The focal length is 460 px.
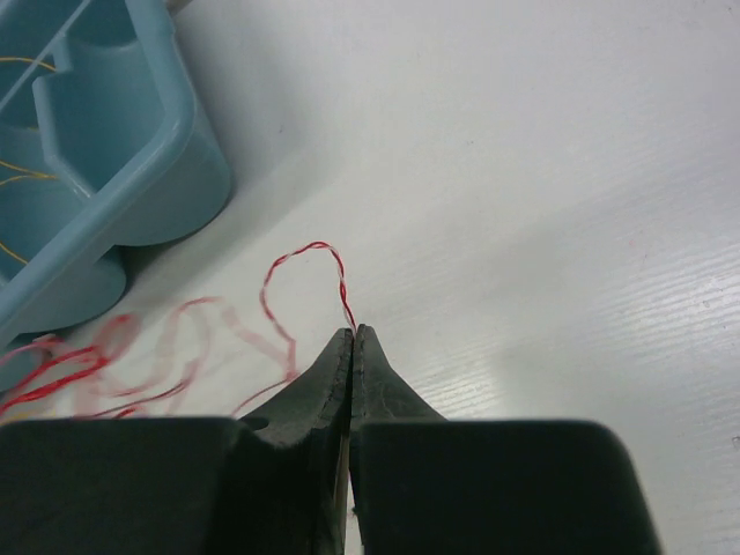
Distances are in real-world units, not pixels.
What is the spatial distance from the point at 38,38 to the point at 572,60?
0.455 metres

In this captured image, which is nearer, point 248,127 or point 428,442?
point 428,442

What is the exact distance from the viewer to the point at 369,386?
0.094m

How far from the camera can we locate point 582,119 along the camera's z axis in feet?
0.752

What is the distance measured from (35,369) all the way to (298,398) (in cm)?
43.4

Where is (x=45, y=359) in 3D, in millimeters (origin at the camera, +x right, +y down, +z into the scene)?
(-293, 70, 405)

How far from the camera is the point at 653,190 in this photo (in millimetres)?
207

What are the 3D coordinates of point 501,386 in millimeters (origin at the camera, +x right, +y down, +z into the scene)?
(63, 51, 221)

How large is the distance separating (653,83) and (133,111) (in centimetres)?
39.6

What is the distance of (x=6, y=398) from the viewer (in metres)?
0.429

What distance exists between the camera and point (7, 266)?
0.376 metres

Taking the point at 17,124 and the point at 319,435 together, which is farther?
the point at 17,124

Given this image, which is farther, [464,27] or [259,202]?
[259,202]

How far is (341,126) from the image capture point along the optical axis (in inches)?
11.95

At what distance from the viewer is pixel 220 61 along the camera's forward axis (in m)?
0.381

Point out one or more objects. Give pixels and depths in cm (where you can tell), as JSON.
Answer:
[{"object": "blue tray", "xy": [174, 127], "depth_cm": 24.0}, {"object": "red-and-white twisted cable", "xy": [303, 251]}]

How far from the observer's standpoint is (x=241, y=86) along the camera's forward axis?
36.2 centimetres

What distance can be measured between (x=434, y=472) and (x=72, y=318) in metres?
0.410
